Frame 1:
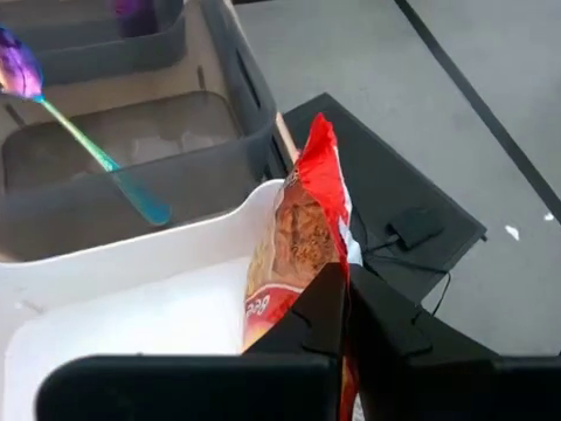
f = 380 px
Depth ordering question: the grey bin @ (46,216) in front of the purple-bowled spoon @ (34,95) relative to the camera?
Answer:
Yes.
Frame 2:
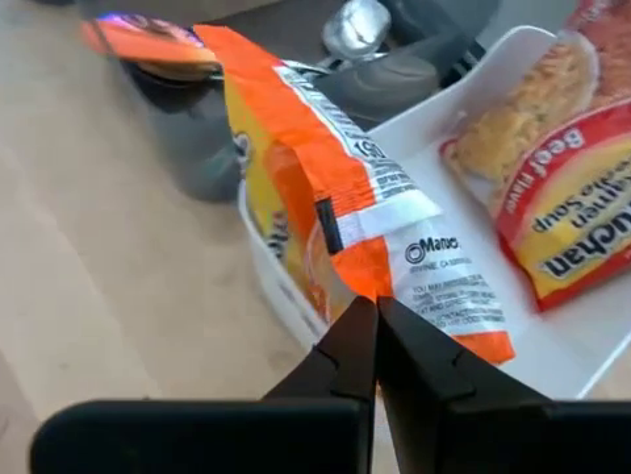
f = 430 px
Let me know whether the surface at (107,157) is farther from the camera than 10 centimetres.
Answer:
Yes.
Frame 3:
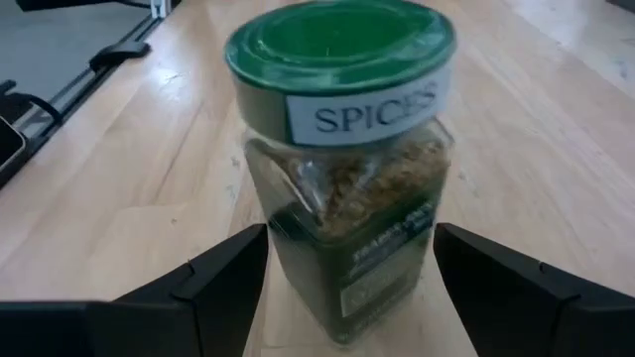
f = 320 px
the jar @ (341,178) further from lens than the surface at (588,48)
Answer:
No.
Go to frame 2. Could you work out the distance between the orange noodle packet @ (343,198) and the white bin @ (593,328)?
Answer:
14 centimetres.
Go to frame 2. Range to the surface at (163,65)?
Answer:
22 centimetres.
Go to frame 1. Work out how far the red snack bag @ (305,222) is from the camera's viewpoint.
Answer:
12 centimetres.
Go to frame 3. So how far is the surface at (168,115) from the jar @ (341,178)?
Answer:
23 centimetres.
